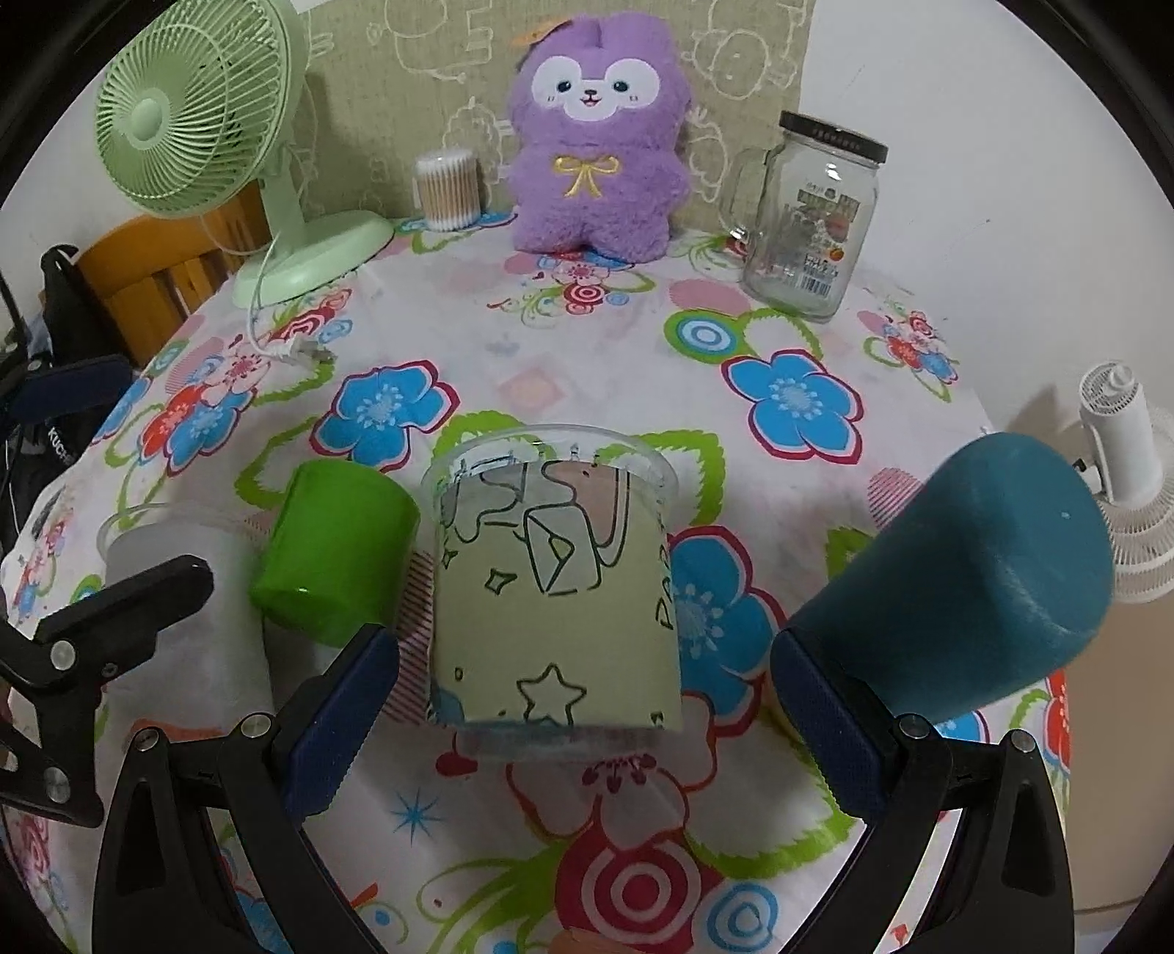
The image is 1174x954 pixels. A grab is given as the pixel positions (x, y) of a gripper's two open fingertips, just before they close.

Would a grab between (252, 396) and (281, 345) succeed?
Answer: No

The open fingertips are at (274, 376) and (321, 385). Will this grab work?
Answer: No

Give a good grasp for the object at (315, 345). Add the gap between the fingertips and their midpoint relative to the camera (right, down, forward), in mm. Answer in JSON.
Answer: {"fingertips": [[281, 357], [329, 360]], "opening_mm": 45, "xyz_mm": [-173, -88, 230]}

